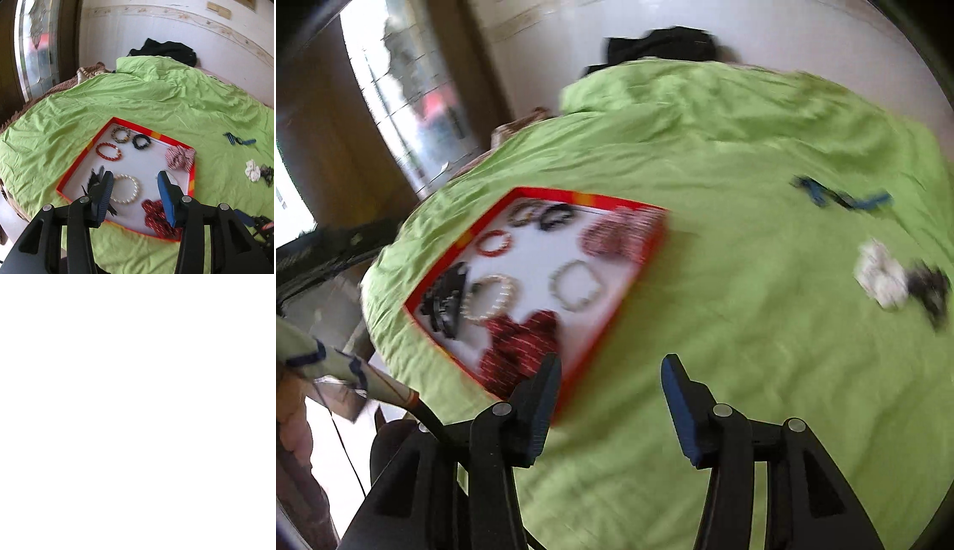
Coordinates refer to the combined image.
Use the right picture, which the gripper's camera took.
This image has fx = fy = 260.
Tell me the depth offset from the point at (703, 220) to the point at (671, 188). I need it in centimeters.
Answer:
Roughly 5.4 cm.
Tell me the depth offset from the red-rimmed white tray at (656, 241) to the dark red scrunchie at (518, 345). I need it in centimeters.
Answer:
Roughly -7.8 cm.
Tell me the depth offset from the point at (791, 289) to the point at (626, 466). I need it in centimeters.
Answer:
Roughly -6.6 cm.
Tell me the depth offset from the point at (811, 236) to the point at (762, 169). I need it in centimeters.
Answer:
Roughly 9.9 cm.
